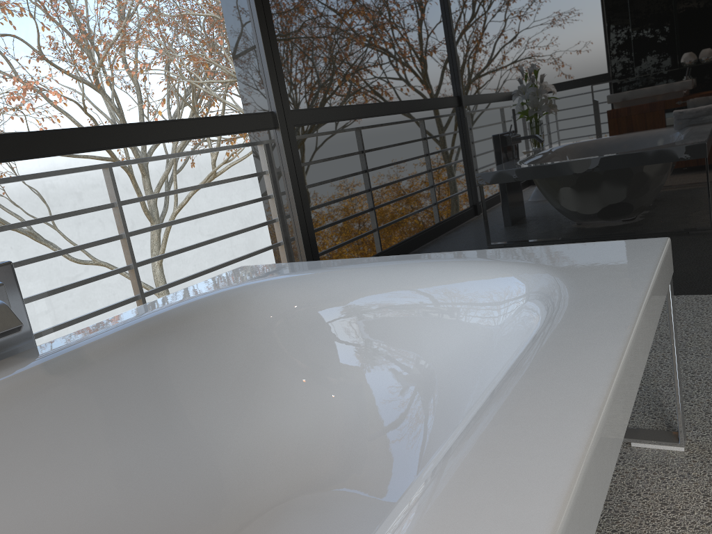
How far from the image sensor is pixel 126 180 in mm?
4114

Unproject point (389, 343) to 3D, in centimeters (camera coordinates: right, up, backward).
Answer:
(9, -22, -163)

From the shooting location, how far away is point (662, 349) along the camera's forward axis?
204 centimetres

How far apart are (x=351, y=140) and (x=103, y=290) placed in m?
1.85

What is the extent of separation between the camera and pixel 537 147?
2.67m

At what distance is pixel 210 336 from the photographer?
1.67 meters

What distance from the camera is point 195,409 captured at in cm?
157

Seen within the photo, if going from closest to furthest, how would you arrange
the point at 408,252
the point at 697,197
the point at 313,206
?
the point at 697,197
the point at 408,252
the point at 313,206

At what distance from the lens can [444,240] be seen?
9.86 ft

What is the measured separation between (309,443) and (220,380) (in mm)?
288

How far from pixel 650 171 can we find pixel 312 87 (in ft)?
5.43

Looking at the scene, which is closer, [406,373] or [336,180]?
[406,373]

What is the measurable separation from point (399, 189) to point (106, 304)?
2011mm

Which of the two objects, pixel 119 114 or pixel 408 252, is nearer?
pixel 408 252

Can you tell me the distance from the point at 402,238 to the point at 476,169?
0.53 meters

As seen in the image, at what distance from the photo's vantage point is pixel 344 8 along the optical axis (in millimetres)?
2964

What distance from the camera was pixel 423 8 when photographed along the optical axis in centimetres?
277

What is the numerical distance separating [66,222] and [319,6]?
1.97m

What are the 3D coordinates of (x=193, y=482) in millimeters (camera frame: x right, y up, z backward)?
(-384, -523, -1458)

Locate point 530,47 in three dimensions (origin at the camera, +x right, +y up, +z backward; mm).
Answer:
(729, 893, -2582)

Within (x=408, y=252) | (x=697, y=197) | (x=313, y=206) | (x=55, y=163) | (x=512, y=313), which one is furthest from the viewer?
(x=55, y=163)

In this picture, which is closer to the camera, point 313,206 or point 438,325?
point 438,325

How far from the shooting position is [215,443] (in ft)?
5.09
